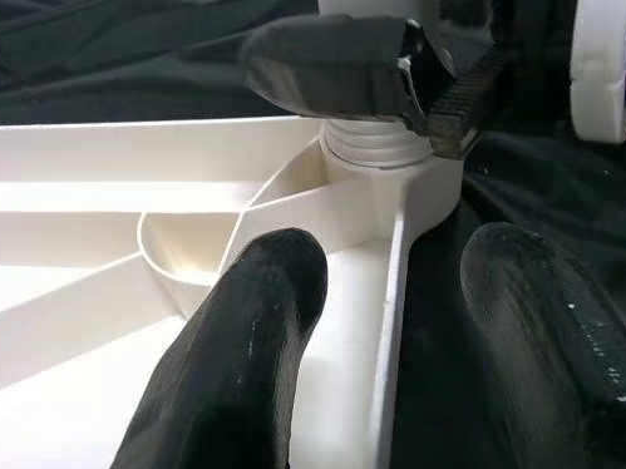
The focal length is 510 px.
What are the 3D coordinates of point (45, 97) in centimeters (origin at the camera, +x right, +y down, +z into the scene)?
(-18.6, -9.6, 35.9)

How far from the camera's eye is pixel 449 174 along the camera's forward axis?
0.192 meters

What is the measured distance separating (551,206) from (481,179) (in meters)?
0.032

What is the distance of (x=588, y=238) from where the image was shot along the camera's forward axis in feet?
0.617

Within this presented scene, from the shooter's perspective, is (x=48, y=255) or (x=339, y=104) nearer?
(x=339, y=104)

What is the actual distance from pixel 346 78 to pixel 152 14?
37.0 cm

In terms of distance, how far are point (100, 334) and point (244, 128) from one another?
96 mm

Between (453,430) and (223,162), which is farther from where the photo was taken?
(223,162)

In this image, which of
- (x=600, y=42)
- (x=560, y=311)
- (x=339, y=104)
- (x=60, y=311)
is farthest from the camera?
(x=60, y=311)

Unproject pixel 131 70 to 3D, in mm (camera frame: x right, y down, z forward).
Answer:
(-129, -117, 363)

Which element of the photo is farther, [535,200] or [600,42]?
[535,200]

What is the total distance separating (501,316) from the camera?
7.8 cm

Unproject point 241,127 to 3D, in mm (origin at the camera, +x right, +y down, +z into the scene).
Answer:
(-30, -45, 211)

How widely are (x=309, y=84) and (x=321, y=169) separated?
7.1cm

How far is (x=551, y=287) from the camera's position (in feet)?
0.223

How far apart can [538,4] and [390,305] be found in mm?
86

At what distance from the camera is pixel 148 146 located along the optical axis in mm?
231

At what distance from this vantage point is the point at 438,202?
197mm

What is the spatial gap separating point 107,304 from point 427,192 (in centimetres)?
12.2

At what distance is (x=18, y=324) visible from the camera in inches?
6.95

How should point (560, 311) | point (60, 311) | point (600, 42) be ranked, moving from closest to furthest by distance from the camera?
point (560, 311), point (600, 42), point (60, 311)

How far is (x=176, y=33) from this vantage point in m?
0.394

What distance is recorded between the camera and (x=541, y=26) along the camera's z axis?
10.7 centimetres
